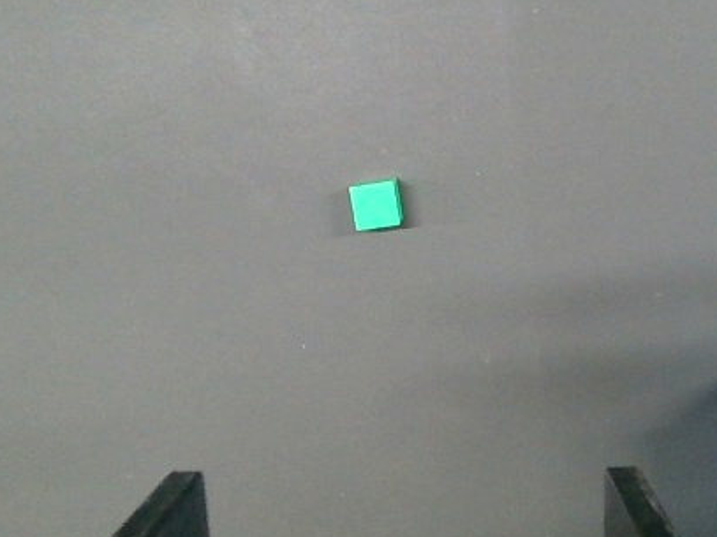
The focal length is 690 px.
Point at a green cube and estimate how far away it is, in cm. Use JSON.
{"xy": [376, 203], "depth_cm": 53.7}
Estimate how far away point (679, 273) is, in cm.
57.9
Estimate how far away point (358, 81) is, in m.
0.551
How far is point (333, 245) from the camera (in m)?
0.579
